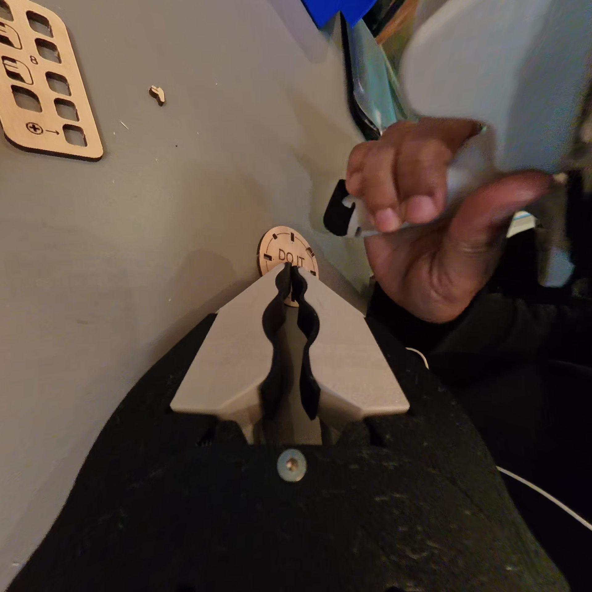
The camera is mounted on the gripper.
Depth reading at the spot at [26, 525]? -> 6.8 centimetres
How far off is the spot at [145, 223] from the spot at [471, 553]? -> 13.2 centimetres
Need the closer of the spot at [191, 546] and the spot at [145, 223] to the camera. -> the spot at [191, 546]
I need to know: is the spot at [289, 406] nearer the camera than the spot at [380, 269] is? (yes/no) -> yes
